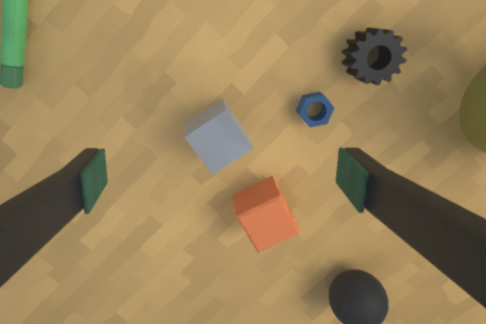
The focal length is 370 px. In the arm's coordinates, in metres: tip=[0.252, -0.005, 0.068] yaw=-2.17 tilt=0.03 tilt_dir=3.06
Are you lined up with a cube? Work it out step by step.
Cube: at (218, 136)
Going straight down, the gripper lands at: (216, 125)
Offset right in the picture ≈ 0.001 m
Offset up in the picture ≈ -0.007 m
Picture right, in the arm's axes = (cos(yaw), sin(yaw)) = (cos(-2.17), sin(-2.17)) = (-0.564, -0.826)
Picture up, in the arm's axes = (-sin(yaw), cos(yaw)) = (0.826, -0.564)
Move = offset right * picture right + offset up * picture up = 0.001 * (-0.564, -0.826) + (-0.007) * (0.826, -0.564) = (-0.006, 0.003) m
Goal = tip + move = (0.252, -0.005) + (-0.006, 0.003) = (0.246, -0.002) m
Distance to move = sqrt((-0.006)^2 + 0.003^2) = 0.007 m
Lined up (within 0.02 m)? 0.007 < 0.02, so yes
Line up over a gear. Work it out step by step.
Gear: at (384, 58)
Going straight down, the gripper lands at: (216, 125)
Offset right in the picture ≈ 0.101 m
Offset up in the picture ≈ 0.034 m
Picture right, in the arm's axes = (cos(yaw), sin(yaw)) = (cos(-2.17), sin(-2.17)) = (-0.564, -0.826)
Picture up, in the arm's axes = (-sin(yaw), cos(yaw)) = (0.826, -0.564)
Move = offset right * picture right + offset up * picture up = 0.101 * (-0.564, -0.826) + 0.034 * (0.826, -0.564) = (-0.029, -0.103) m
Goal = tip + move = (0.252, -0.005) + (-0.029, -0.103) = (0.223, -0.108) m
Distance to move = sqrt((-0.029)^2 + (-0.103)^2) = 0.107 m
Lined up before the move (within 0.02 m)? 0.107 >= 0.02, so no
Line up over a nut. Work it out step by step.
Nut: at (318, 118)
Going straight down, the gripper lands at: (216, 125)
Offset right in the picture ≈ 0.066 m
Offset up in the picture ≈ -0.003 m
Picture right, in the arm's axes = (cos(yaw), sin(yaw)) = (cos(-2.17), sin(-2.17)) = (-0.564, -0.826)
Picture up, in the arm's axes = (-sin(yaw), cos(yaw)) = (0.826, -0.564)
Move = offset right * picture right + offset up * picture up = 0.066 * (-0.564, -0.826) + (-0.003) * (0.826, -0.564) = (-0.040, -0.053) m
Goal = tip + move = (0.252, -0.005) + (-0.040, -0.053) = (0.212, -0.058) m
Distance to move = sqrt((-0.040)^2 + (-0.053)^2) = 0.066 m
Lined up before the move (within 0.02 m)? 0.066 >= 0.02, so no
